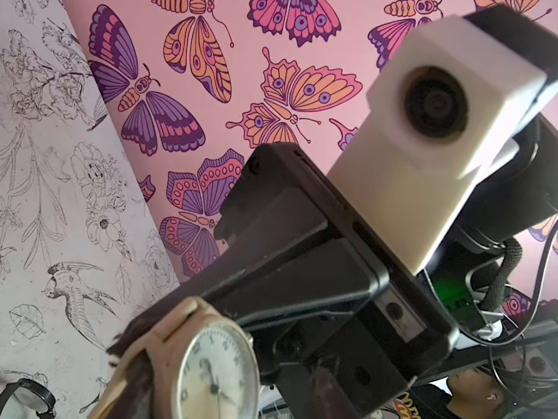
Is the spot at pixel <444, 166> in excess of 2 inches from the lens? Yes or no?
Yes.
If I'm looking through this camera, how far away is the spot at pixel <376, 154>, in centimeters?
About 15.0 centimeters.
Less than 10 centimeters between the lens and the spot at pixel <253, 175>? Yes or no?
No.
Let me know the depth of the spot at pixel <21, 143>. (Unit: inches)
About 18.0 inches.
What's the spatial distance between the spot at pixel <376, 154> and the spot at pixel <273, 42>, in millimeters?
About 627 millimeters.
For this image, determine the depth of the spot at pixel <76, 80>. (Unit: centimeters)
About 63.5 centimeters.
